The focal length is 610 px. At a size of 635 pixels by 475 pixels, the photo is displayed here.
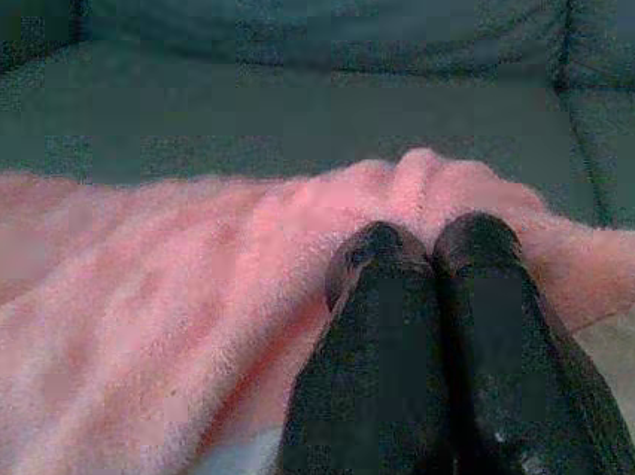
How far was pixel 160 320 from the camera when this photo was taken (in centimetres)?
11.1

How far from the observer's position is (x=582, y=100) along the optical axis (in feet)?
1.697

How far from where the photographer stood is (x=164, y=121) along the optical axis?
0.484 meters

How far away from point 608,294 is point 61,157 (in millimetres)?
427

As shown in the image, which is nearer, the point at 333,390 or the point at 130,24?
the point at 333,390

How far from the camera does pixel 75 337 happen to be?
0.117 metres

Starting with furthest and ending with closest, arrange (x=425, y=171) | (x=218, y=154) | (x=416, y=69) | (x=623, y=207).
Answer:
(x=416, y=69) → (x=218, y=154) → (x=623, y=207) → (x=425, y=171)

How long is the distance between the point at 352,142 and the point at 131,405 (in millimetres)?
377

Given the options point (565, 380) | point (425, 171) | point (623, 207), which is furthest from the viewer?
point (623, 207)

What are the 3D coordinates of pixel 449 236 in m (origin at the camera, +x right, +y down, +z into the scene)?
(0.021, 0.000, 0.092)

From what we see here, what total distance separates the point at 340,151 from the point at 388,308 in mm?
384

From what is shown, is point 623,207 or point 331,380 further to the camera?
point 623,207

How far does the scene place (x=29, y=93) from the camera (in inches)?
20.53

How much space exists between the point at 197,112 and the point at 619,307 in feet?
1.444

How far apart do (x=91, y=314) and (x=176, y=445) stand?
41 millimetres

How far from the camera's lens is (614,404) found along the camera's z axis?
0.204 ft

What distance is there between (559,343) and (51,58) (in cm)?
61.8

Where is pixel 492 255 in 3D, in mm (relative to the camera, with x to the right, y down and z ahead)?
(24, 2, 80)

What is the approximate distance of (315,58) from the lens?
0.559 meters

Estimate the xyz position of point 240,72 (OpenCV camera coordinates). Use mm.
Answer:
(-71, -156, 560)

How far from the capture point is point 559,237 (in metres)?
0.101

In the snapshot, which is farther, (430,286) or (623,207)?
(623,207)

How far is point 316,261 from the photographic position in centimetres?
10.3
